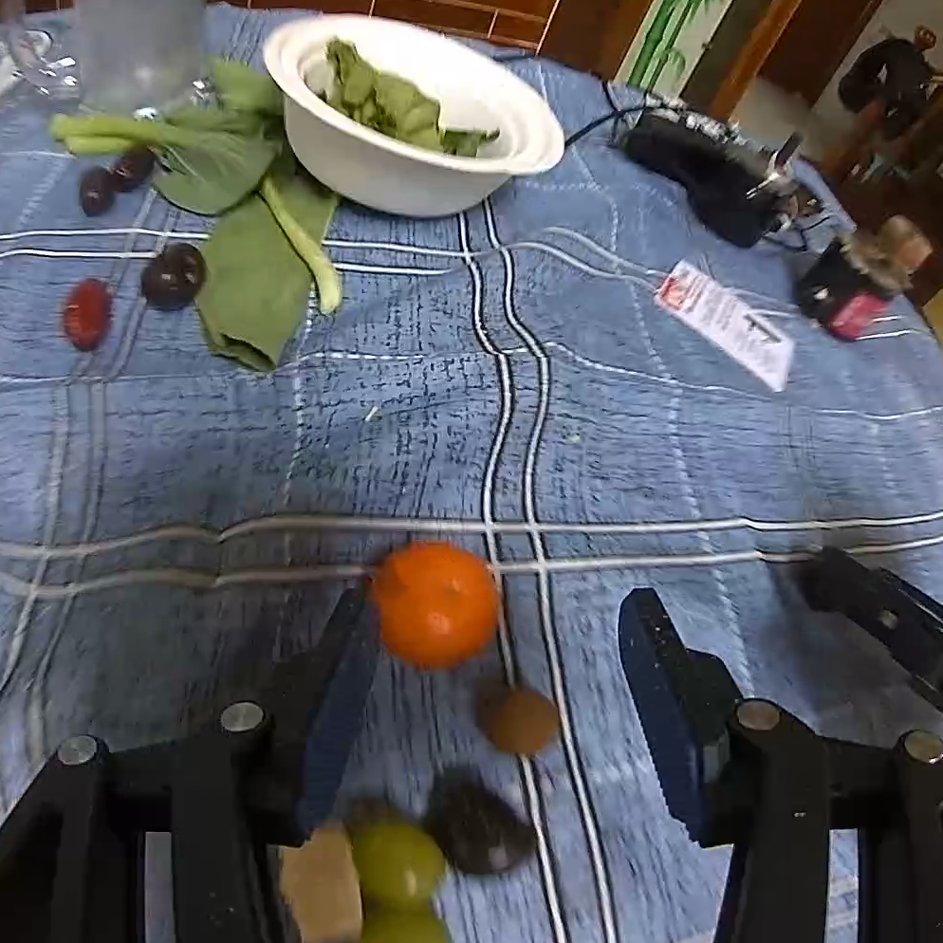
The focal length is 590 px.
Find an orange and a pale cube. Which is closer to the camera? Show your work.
Orange: at (435, 604), depth ≈ 14.6 cm
Pale cube: at (322, 884), depth ≈ 10.3 cm
Compare the depths: 10.3 < 14.6
Closer to the camera: pale cube
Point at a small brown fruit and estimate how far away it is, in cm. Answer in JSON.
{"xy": [519, 720], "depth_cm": 14.6}
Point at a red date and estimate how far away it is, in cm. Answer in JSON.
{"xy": [87, 312], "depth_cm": 17.2}
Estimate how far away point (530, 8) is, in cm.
74.6
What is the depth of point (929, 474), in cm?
29.2
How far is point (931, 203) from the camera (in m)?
2.312
